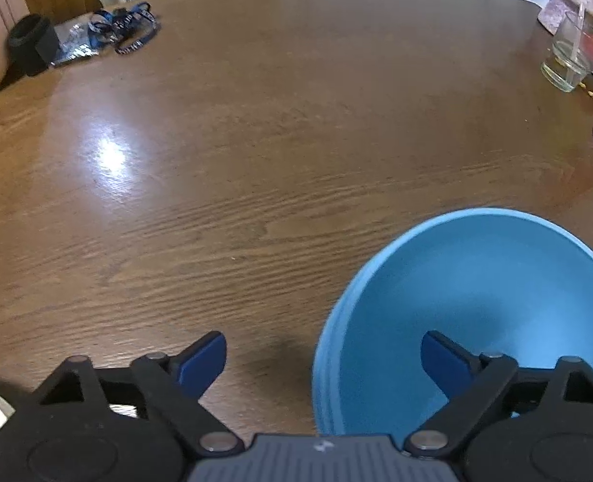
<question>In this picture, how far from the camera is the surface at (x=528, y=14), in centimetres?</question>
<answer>51.7 cm</answer>
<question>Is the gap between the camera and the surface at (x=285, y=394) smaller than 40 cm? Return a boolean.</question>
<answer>True</answer>
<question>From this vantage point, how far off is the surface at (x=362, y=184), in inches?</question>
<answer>11.4 in</answer>
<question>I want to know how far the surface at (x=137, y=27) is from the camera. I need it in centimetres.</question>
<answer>37.5 cm</answer>
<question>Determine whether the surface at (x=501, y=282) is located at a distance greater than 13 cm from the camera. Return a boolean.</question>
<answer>True</answer>
